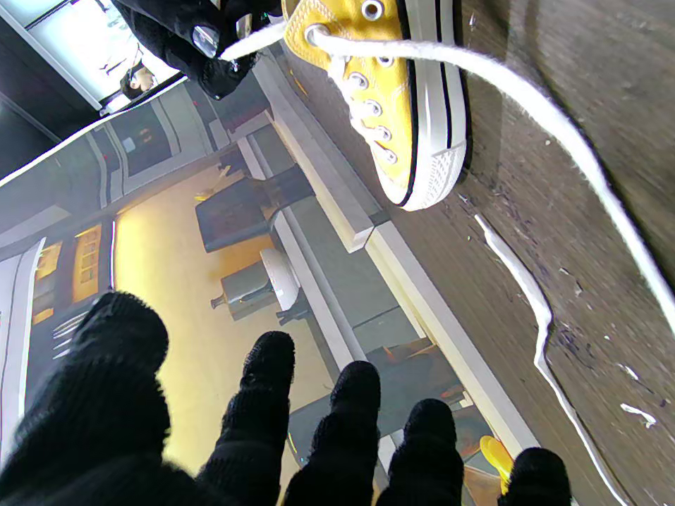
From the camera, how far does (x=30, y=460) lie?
0.165ft

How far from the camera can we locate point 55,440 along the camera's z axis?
0.172ft

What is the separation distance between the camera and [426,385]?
0.487 m

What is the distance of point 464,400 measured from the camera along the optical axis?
460 millimetres

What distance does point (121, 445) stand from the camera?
0.055m

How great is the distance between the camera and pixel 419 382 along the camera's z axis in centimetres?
49.2
